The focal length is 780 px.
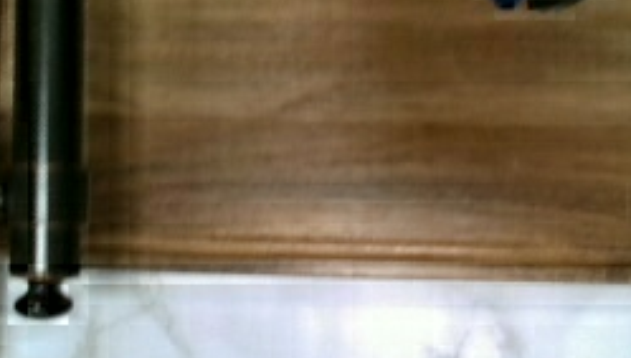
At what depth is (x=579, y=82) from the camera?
1.016 feet

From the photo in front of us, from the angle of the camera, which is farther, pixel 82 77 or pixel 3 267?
pixel 3 267

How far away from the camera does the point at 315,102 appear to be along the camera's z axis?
0.320m

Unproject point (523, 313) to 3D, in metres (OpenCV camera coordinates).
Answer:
(0.086, 0.056, 0.319)

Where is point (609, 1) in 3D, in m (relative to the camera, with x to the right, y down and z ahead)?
(0.119, -0.072, 0.311)

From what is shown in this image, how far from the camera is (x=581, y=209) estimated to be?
1.006ft

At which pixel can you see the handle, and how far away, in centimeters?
[41,90], 25.8 centimeters

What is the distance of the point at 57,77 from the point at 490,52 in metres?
0.164

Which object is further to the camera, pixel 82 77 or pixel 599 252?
pixel 599 252

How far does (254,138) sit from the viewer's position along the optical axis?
1.057 feet

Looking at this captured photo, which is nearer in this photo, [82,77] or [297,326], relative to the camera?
[82,77]

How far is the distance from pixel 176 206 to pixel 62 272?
0.075 m

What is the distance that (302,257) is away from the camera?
0.317 meters

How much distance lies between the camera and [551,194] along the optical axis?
308mm

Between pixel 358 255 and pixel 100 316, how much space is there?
0.114m

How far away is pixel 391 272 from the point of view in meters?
0.313

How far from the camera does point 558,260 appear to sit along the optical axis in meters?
0.306

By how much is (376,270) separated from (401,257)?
11 mm
